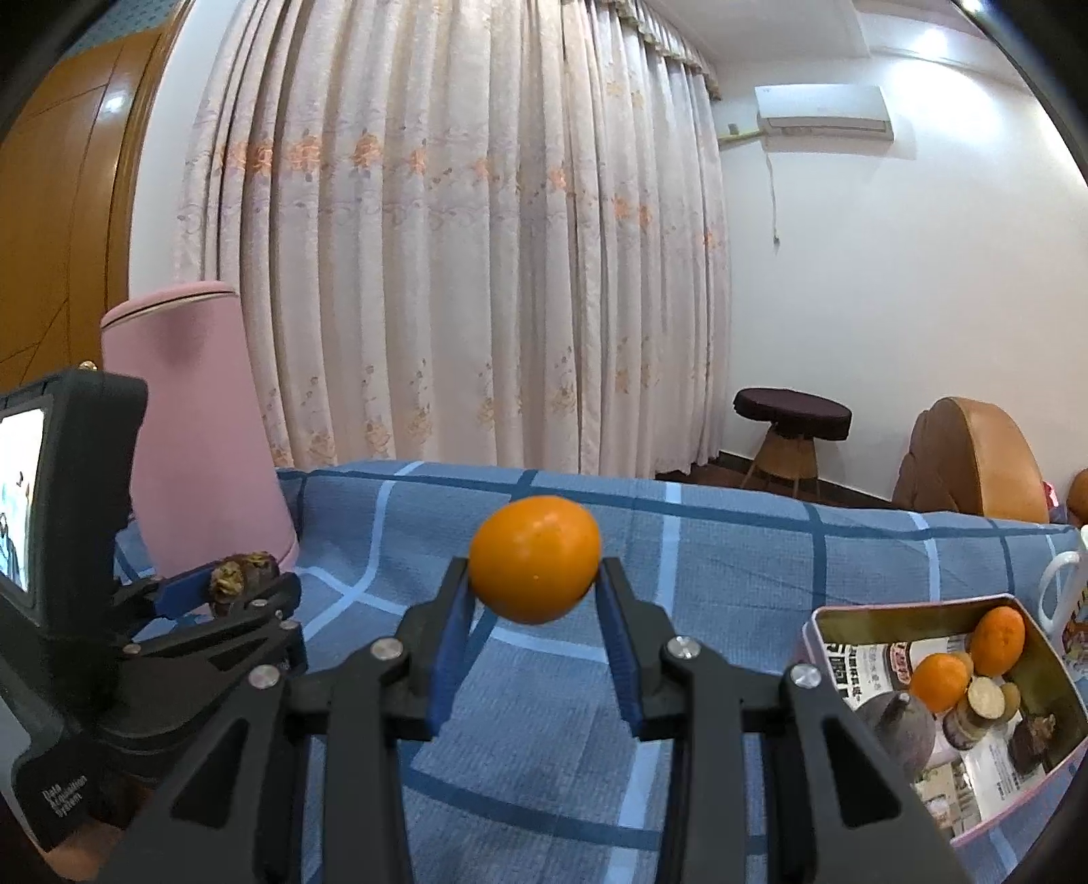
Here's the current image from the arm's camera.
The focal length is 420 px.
Input: I need to know which of the cloth seen at (534, 784) and the orange seen at (534, 557) is farther from the camera.
Output: The cloth
Input: Would you say the orange seen at (534, 557) is wider than 3 in?
Output: No
Input: Determine the distance from the orange seen at (534, 557) to the stool seen at (799, 419). (Unit: inches)
Output: 75.9 in
